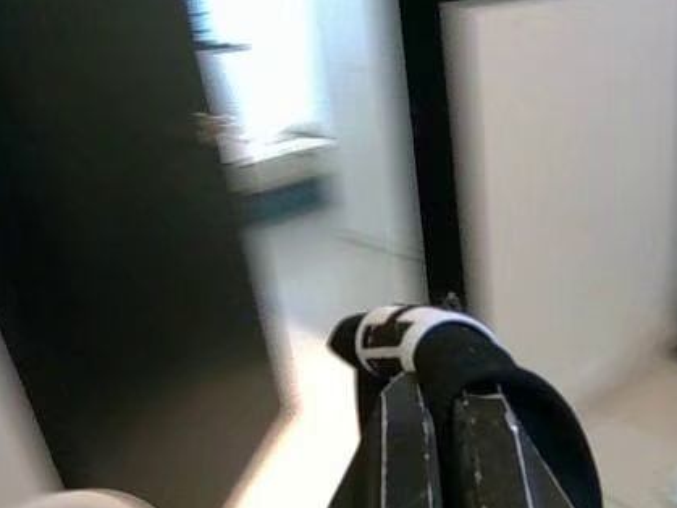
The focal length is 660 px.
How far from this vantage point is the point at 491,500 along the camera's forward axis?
0.071m

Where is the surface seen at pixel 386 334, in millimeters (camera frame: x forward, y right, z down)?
(128, 9, 16)

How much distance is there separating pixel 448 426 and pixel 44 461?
0.901m

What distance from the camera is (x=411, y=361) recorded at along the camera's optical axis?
0.118 metres

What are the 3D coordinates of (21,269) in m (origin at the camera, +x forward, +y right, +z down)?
(0.845, -0.395, 0.021)

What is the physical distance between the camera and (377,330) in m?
0.131

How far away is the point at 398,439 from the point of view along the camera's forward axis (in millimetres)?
78

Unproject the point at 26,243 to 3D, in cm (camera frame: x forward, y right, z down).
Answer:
(85.4, -39.2, -1.2)

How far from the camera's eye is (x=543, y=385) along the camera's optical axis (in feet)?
0.342

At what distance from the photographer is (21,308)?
841mm

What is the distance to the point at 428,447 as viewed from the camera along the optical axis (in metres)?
0.079

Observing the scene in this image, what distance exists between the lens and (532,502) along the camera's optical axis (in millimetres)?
72

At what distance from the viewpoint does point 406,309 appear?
128mm

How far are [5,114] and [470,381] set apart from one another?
889 mm
